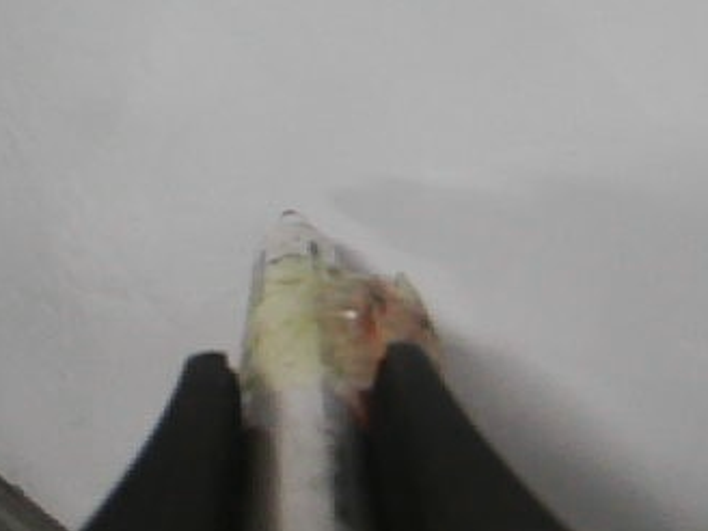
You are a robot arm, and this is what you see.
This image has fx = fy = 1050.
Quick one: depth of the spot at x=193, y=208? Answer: 25.3 centimetres
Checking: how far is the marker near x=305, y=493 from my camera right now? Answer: 9.5 centimetres
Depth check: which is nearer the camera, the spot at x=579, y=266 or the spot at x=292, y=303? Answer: the spot at x=292, y=303
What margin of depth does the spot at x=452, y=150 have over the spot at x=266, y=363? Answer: 8.2 centimetres
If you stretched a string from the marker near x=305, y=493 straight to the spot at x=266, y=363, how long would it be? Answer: 2.5 centimetres
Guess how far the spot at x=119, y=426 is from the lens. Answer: 30.2 centimetres
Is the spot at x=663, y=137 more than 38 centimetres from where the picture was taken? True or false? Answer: false
